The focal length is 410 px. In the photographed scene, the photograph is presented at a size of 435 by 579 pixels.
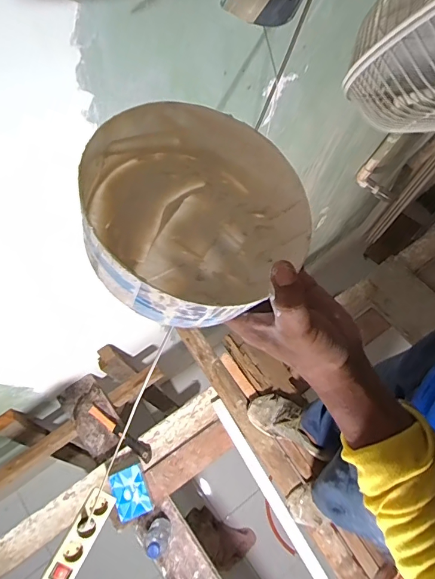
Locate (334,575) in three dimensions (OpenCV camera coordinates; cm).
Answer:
(34.2, 84.0, 120.3)

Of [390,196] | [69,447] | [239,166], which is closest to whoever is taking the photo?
[239,166]

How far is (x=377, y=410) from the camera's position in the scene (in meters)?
0.346

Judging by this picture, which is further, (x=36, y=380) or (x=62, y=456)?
(x=62, y=456)

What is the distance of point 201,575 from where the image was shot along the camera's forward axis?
1.232 metres

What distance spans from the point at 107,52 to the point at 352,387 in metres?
0.428

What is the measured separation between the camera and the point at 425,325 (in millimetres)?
1473

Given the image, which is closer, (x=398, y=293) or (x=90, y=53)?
(x=90, y=53)

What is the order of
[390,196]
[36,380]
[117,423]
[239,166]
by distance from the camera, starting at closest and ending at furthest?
1. [239,166]
2. [36,380]
3. [117,423]
4. [390,196]

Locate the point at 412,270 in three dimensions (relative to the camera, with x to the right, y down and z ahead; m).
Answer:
(0.751, -0.072, 1.580)

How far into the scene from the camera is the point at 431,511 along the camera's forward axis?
324 millimetres

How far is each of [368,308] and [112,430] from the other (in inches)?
38.90

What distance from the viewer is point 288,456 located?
1.268m

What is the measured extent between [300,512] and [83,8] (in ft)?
4.141

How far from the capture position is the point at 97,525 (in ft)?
2.806

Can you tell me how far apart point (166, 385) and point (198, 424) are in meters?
1.206

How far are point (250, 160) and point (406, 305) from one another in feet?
4.324

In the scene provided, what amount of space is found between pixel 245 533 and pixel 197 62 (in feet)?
7.848

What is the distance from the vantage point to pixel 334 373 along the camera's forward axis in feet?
1.100

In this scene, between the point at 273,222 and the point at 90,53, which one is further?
the point at 90,53

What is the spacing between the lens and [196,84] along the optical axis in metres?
0.580

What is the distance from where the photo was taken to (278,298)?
0.291 metres

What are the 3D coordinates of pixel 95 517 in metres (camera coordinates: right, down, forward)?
(-0.251, 0.469, 0.844)
